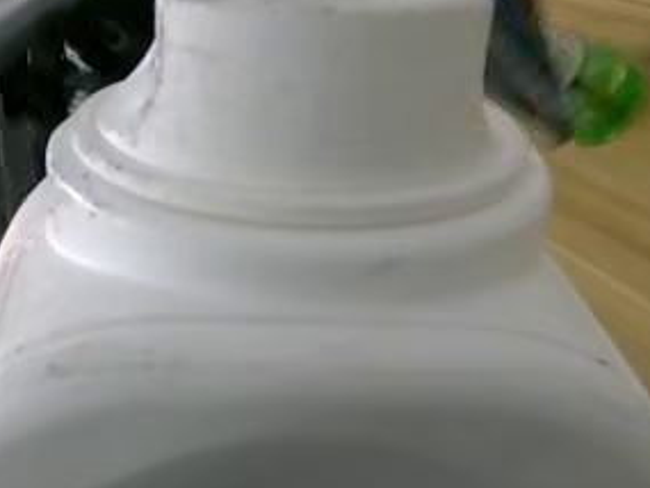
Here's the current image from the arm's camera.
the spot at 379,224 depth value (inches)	2.4
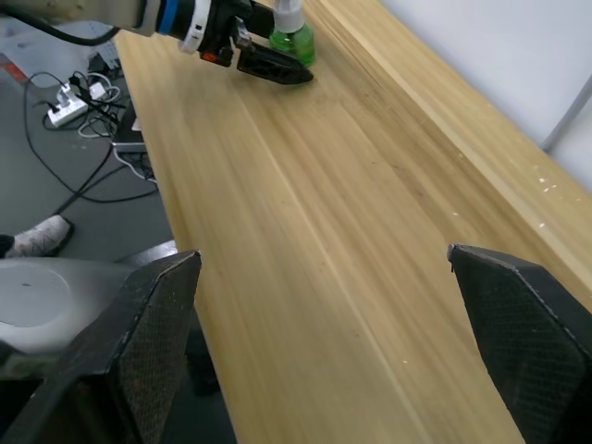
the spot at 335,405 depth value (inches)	9.4
